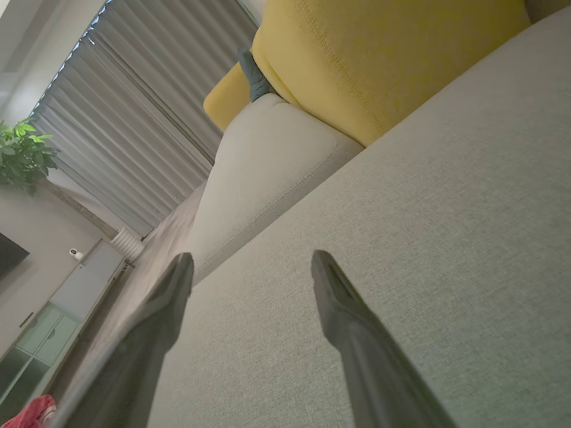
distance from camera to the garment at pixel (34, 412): 43.4 centimeters
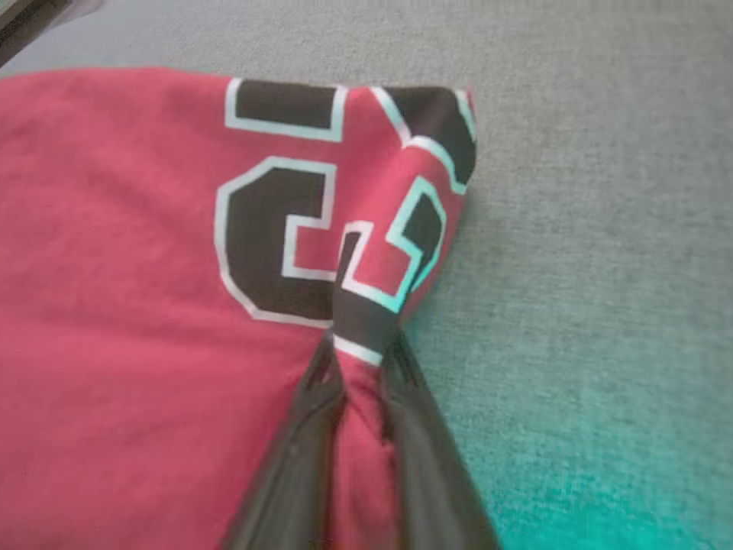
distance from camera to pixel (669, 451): 7.5 centimeters
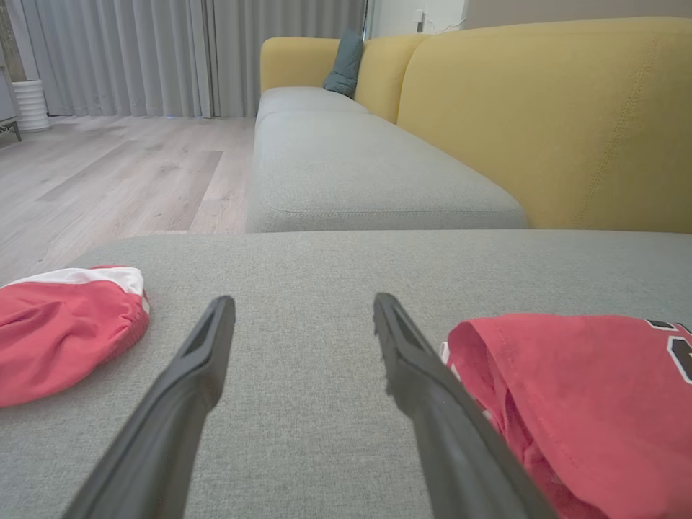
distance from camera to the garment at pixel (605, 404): 21.0 centimeters
